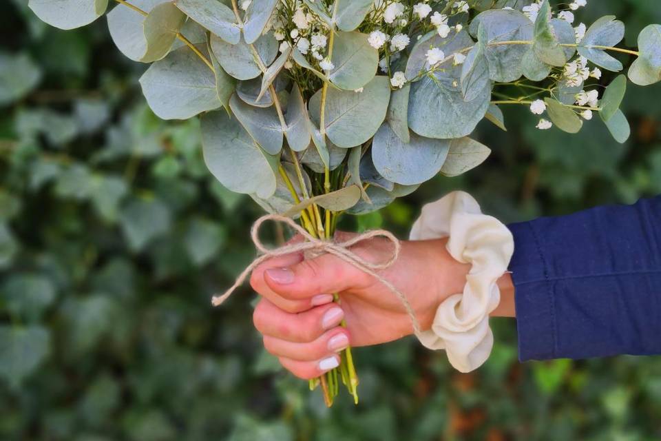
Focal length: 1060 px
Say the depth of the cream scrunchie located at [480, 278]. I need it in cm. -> Depth: 61.5 cm.
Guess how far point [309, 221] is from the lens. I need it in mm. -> It's 595 mm away.
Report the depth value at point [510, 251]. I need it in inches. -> Roughly 24.5 in.
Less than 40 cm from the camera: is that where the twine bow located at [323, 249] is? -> No
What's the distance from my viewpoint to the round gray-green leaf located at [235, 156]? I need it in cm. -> That's 55.9 cm.
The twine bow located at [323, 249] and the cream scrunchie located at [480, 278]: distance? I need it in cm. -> Just about 9.6 cm.
